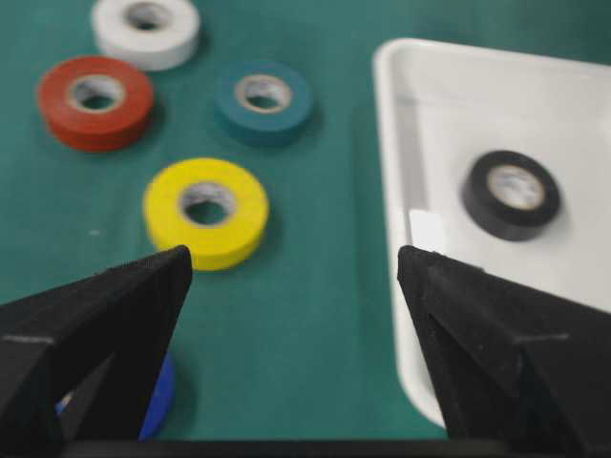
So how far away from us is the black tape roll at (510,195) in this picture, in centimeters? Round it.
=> Approximately 44 centimeters
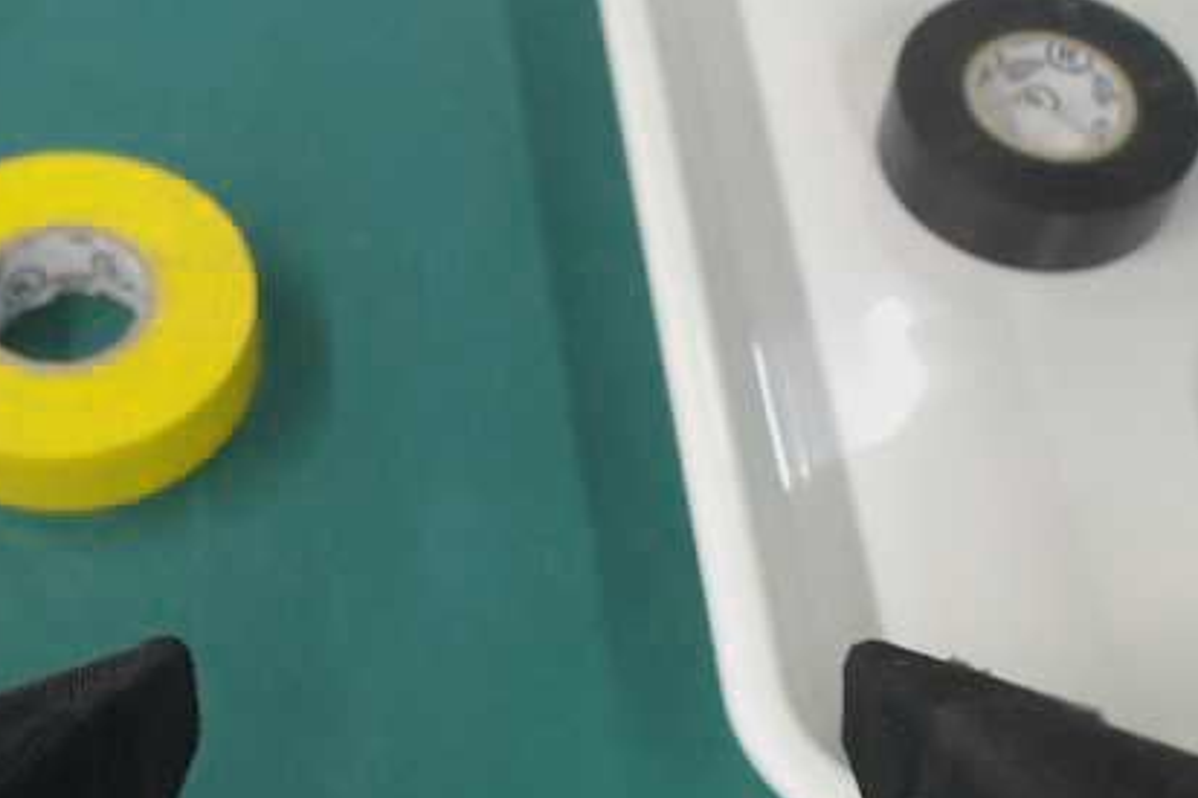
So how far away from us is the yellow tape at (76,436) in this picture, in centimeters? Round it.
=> Approximately 34 centimeters
